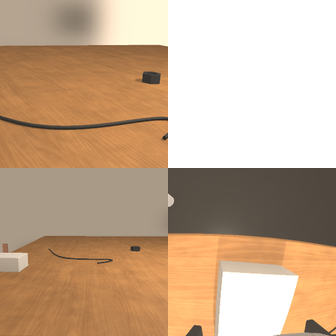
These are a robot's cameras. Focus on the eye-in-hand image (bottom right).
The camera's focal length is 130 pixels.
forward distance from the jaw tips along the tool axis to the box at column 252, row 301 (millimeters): 36
